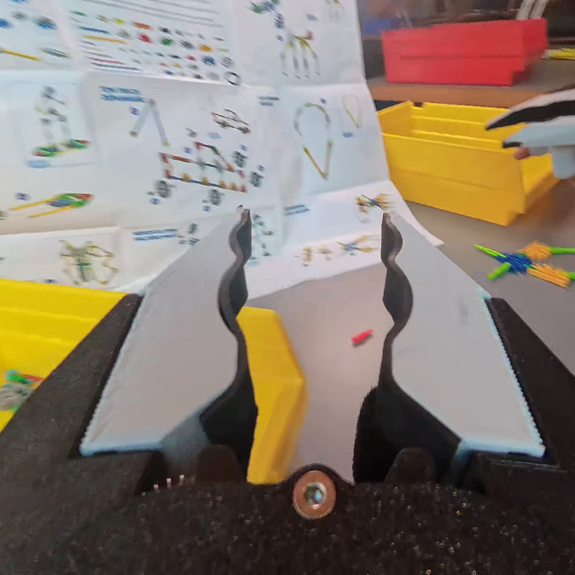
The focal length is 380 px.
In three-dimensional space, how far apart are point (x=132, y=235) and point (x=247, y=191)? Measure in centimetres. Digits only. 13.6
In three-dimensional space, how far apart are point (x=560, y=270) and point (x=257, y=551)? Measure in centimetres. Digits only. 44.2
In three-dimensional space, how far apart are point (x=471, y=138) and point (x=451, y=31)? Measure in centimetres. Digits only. 23.8
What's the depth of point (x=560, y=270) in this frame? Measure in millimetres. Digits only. 376
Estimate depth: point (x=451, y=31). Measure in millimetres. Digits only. 659
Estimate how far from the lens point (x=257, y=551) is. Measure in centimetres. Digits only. 5.0
